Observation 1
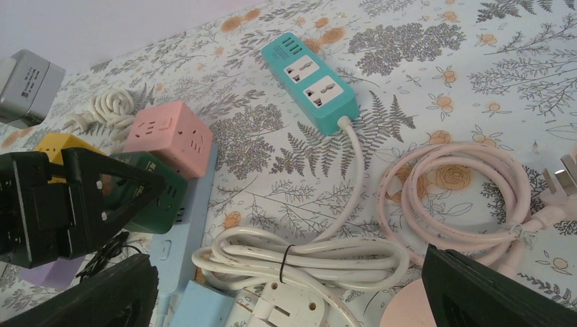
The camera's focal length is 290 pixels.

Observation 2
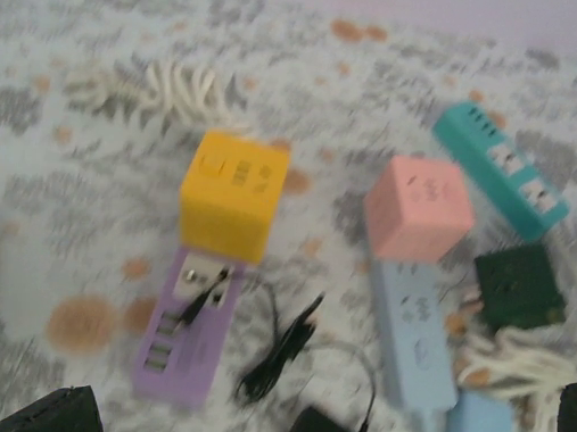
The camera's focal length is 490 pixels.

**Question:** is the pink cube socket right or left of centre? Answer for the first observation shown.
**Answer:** Left.

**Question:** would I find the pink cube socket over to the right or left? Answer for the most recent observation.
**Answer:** Right.

